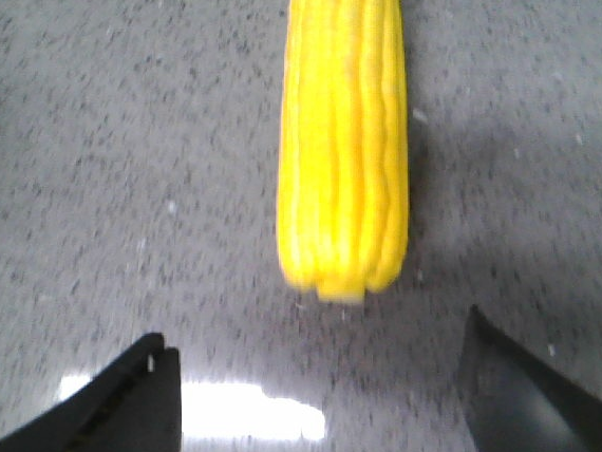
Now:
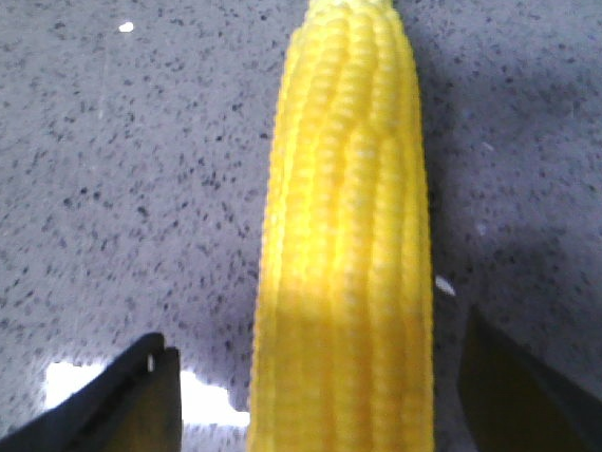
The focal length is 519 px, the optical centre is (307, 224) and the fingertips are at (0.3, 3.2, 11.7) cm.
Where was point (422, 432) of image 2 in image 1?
[400, 191]
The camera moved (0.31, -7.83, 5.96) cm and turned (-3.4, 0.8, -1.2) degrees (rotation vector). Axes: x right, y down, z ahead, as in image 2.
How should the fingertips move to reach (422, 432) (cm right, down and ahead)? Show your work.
Match in image 1: (400, 191)
Lens distortion: small
Corrected for the turn = (400, 191) rotated by (3.4, -0.8, 1.2) degrees = (394, 162)
Shift in y = 162 − 432 = -270 px
Pixels from centre = 162 − 224 = -62 px
Depth = (focal length × move down − pixels from centre × move ahead) ÷ shift = (519 × (-7.83) − (-62) × 5.96) ÷ (-270) = (-4063.77 − (-369.52)) ÷ (-270) = -3694.25 ÷ (-270) = 13.7 cm
Right of the camera = (x − centre x) × depth ÷ focal length = (422 − 307) × 13.7 ÷ 519 = 3.0 cm
Down from the camera = (y − centre y) × depth ÷ focal length = (432 − 224) × 13.7 ÷ 519 = 5.5 cm
From the fingertips = (right, down, depth) − fingertips = (3.0, 5.5, 13.7) − (0.3, 3.2, 11.7) = (2.7, 2.3, 2.0) cm
Between the fingers? no
